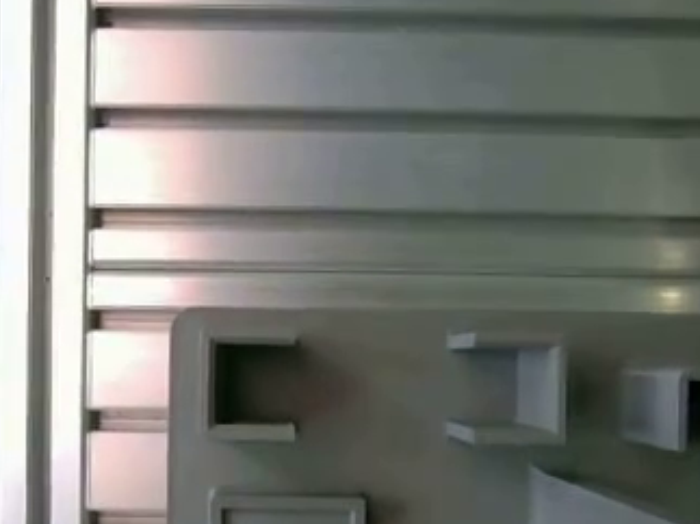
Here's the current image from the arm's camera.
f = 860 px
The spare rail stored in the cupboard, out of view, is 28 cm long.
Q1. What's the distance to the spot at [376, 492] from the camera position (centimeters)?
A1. 32.7

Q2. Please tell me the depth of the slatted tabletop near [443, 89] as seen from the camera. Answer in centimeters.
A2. 35.2

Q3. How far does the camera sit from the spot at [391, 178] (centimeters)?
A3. 34.7

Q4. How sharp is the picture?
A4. Somewhat soft and blurry

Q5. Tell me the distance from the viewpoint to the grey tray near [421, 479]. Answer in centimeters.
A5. 33.0

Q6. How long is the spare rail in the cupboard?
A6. The spare rail is 28 cm long.

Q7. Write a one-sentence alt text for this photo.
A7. A grey panel with raised bracket-like shapes rests on a grooved metal surface.

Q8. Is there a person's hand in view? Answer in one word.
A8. No

